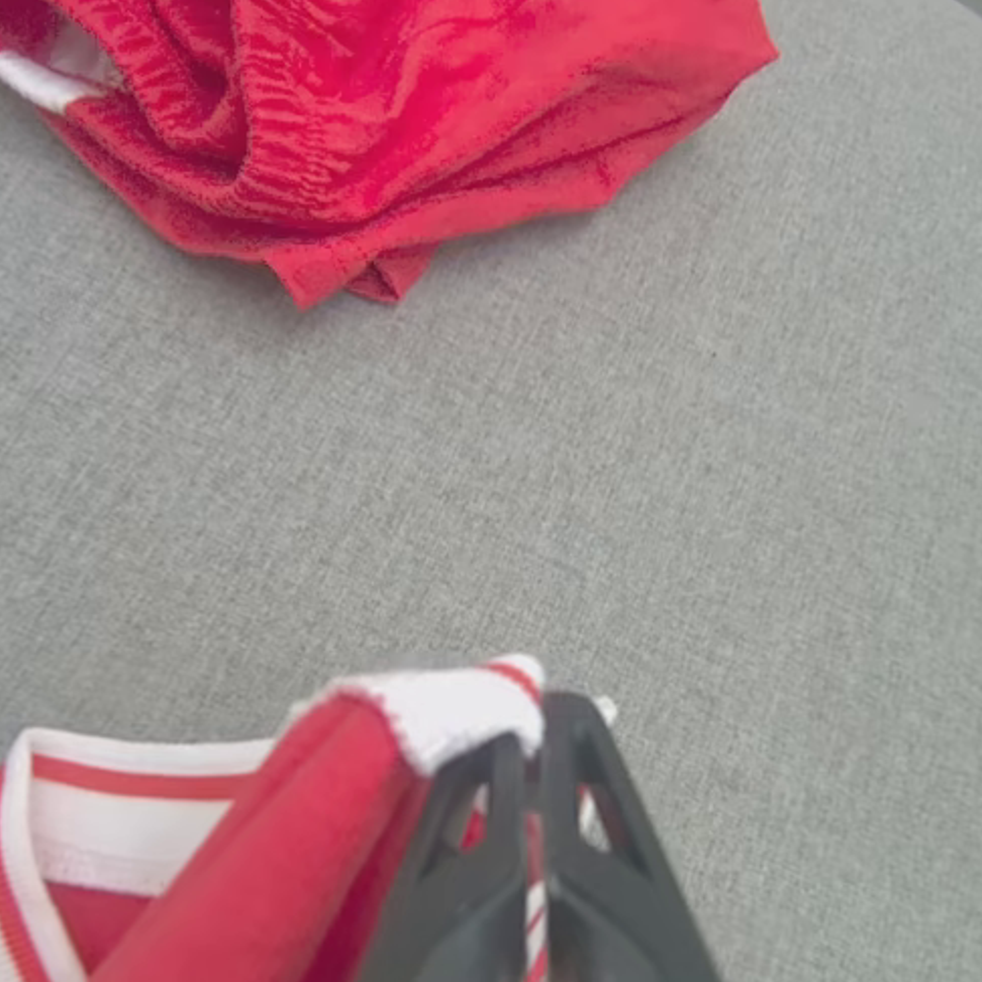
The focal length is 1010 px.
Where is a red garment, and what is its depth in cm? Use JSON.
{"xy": [366, 65], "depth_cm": 21.7}
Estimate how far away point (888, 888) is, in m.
0.23
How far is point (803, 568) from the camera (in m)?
0.26
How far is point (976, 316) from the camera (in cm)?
30.9
